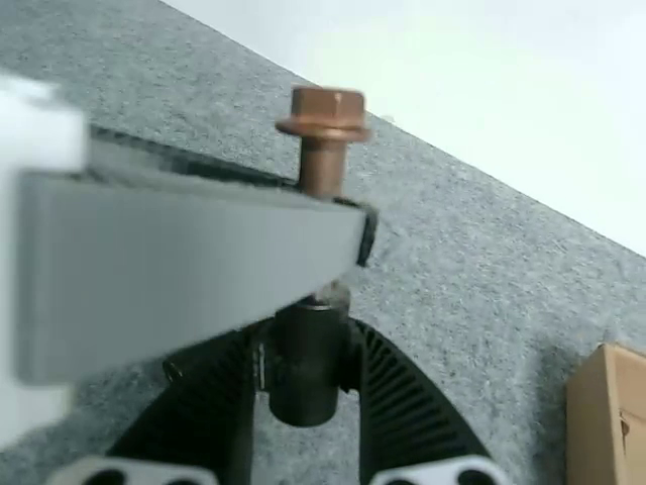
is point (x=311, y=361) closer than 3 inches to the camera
No.

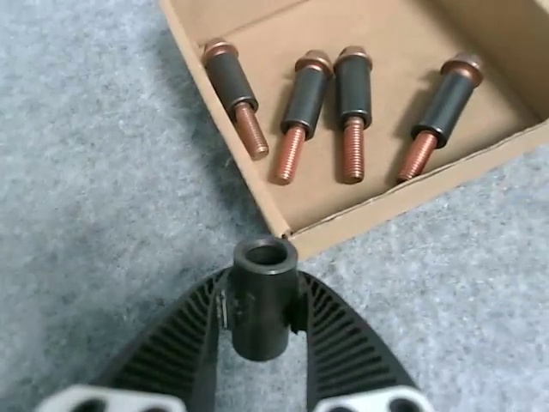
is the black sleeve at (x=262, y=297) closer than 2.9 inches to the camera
No.

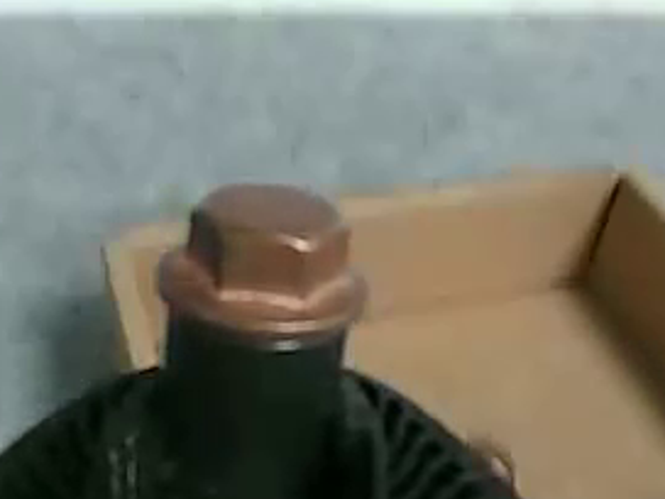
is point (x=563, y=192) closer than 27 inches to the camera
Yes.

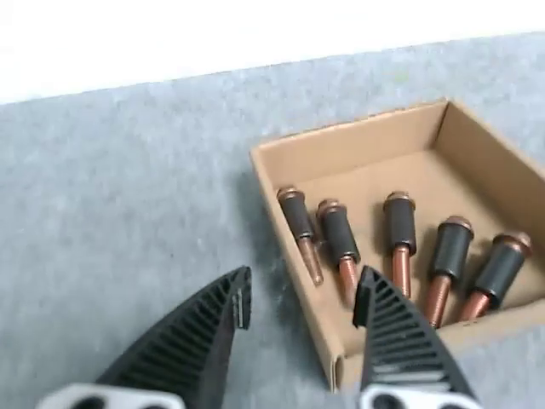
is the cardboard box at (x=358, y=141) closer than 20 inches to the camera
Yes.

